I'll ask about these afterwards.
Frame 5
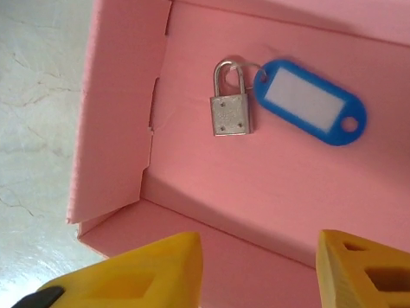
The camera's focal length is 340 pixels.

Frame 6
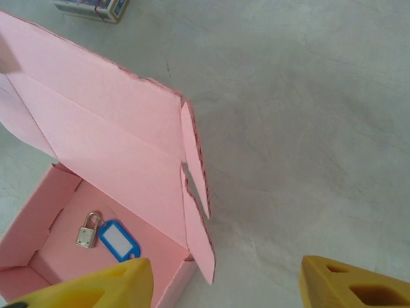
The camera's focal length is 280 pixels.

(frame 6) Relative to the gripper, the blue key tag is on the left.
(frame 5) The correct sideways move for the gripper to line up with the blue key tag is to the right.
